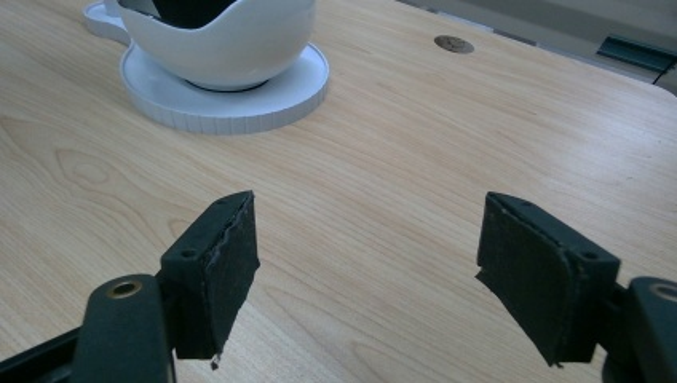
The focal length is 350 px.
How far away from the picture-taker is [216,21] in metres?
0.199

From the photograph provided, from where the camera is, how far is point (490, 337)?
167mm

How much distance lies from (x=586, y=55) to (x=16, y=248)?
1.485 m

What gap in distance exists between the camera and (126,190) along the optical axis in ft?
0.662

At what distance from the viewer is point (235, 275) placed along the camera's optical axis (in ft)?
0.275

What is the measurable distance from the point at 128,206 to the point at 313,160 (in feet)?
0.378

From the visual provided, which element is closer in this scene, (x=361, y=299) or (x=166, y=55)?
(x=361, y=299)

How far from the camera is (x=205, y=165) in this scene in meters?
0.224

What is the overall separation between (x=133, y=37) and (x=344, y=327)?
225 millimetres

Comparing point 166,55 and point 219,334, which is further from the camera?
point 166,55

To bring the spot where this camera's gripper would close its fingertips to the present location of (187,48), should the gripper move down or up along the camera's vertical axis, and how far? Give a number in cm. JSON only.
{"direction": "up", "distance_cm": 9.3}

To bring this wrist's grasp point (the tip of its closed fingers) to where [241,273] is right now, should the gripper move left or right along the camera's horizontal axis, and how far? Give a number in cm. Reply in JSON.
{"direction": "left", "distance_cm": 3.3}

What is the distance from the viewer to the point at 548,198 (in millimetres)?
242

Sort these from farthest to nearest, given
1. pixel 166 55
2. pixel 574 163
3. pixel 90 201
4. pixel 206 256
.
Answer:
1. pixel 574 163
2. pixel 166 55
3. pixel 90 201
4. pixel 206 256

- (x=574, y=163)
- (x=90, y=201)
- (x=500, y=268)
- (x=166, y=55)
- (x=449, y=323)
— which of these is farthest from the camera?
(x=574, y=163)

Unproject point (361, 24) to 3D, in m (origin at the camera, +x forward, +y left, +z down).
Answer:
(0.423, -0.029, -0.204)

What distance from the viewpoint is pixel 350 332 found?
0.160 m

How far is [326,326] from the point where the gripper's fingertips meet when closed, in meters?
0.076

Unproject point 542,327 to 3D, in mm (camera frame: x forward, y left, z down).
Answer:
(75, -44, 30)

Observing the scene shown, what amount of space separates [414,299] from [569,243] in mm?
115

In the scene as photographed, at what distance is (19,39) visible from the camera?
0.995 ft

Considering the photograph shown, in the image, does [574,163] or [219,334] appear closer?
[219,334]

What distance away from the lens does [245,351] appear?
148 millimetres

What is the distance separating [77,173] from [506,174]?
0.285 m

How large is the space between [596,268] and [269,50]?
0.213 meters

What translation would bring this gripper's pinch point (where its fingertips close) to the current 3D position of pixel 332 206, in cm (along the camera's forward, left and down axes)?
(10.1, 1.2, 0.3)

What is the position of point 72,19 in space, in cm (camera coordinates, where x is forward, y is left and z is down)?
(34.2, 26.3, -17.0)
